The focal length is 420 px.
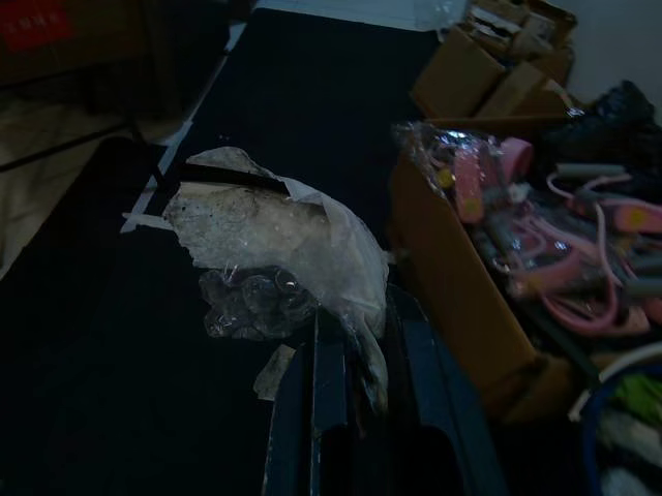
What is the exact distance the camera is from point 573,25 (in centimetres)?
116.0

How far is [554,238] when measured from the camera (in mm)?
652

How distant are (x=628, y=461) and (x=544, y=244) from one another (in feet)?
1.004

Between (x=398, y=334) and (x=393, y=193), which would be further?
(x=393, y=193)

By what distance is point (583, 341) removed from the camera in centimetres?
60.0

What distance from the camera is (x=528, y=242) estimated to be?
655mm

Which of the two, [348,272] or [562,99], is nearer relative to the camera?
[348,272]

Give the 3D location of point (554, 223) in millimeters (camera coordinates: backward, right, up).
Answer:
(-678, 360, 32)

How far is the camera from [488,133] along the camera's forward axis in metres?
0.853

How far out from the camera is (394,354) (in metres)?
0.079

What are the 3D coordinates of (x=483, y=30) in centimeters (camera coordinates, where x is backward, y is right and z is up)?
(-116.5, 42.1, 59.4)

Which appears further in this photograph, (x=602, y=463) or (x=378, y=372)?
(x=602, y=463)

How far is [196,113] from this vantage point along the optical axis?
1319mm

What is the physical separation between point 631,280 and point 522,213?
0.182 m

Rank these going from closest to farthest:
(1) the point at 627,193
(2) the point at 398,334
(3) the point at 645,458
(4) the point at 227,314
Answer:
(2) the point at 398,334 → (4) the point at 227,314 → (3) the point at 645,458 → (1) the point at 627,193

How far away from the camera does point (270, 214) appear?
0.102 meters

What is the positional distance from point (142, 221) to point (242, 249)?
40.56 inches

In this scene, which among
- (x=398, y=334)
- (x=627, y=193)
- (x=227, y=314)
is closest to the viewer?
(x=398, y=334)

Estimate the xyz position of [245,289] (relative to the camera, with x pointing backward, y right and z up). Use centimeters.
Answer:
(-10.4, -2.1, -1.1)

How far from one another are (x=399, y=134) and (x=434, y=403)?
0.768 metres

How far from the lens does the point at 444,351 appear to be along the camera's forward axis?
7.6 cm

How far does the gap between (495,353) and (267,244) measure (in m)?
0.614
